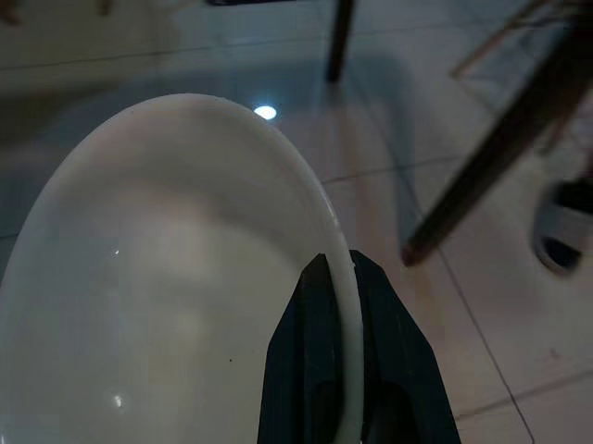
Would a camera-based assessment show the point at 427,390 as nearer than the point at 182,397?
Yes

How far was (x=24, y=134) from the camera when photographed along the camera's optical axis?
2.943ft

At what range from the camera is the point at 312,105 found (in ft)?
3.37

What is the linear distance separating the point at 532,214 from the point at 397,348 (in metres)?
1.02

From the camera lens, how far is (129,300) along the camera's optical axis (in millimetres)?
143

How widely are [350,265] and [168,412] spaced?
94 millimetres

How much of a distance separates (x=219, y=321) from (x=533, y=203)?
3.359 ft

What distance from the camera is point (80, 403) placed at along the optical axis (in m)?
0.13

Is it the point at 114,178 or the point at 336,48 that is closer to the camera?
the point at 114,178

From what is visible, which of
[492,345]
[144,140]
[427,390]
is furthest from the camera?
[492,345]

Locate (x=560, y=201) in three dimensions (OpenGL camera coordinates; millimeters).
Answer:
(663, 37, -936)

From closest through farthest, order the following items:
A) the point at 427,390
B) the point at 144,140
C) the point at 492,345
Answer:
the point at 427,390 → the point at 144,140 → the point at 492,345

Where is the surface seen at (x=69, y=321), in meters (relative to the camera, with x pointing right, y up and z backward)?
(-0.086, -0.040, -0.141)

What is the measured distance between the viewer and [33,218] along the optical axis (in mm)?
142

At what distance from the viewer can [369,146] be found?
3.191 ft

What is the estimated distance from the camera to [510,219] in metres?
0.91

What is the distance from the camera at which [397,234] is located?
85.0 cm

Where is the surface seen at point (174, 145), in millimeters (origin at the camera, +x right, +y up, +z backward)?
(-42, 24, -128)

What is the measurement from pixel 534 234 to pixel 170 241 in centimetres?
96.7

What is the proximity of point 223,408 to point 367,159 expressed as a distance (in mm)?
879

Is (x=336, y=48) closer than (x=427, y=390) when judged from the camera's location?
No

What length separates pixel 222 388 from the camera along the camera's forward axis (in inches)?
4.97

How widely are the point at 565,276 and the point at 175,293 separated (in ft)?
3.20
